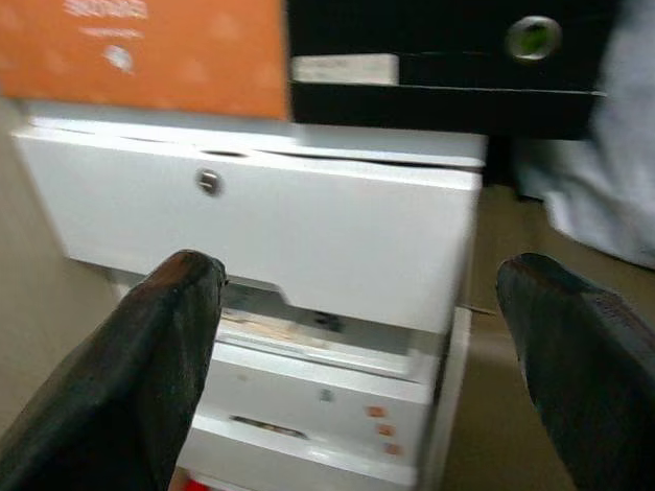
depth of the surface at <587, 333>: 6.8 centimetres
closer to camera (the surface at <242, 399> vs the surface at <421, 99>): the surface at <421, 99>
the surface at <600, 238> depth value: 33.1 centimetres
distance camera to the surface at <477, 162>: 32.2 centimetres
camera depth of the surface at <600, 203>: 33.3 centimetres
